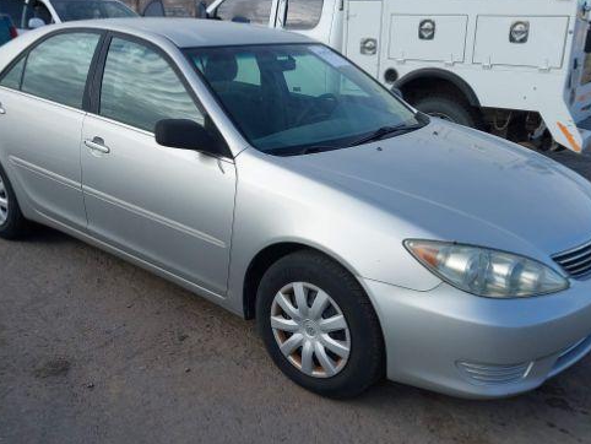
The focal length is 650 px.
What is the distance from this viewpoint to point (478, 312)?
2.55m

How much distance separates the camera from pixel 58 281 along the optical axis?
4184mm

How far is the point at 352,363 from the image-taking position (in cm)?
285

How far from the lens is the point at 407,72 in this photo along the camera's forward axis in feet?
22.4

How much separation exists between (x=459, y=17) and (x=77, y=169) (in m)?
4.10

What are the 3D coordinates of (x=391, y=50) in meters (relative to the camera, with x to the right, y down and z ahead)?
(1.01, -1.80, 6.93)

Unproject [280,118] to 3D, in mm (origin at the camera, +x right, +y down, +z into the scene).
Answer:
(-83, -557, 3523)

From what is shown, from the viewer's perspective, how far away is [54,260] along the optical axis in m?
4.50

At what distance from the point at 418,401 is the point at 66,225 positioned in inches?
97.4

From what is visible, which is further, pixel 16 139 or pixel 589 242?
pixel 16 139

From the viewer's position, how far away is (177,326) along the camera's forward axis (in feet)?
12.0

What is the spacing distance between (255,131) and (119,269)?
1.65 m

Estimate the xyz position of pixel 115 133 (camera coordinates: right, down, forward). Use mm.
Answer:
(-1011, -500, 3667)

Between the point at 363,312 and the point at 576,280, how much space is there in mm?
930

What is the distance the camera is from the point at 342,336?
2.90 m

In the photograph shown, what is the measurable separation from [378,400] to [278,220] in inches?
38.1

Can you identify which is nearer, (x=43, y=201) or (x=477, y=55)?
(x=43, y=201)

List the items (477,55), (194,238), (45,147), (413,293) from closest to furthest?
(413,293), (194,238), (45,147), (477,55)

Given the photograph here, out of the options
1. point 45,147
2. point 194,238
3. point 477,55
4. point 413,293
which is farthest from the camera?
point 477,55

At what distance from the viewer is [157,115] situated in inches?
139

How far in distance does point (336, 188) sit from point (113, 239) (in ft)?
5.25

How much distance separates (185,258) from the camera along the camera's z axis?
3.45 m

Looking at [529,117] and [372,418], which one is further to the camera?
[529,117]
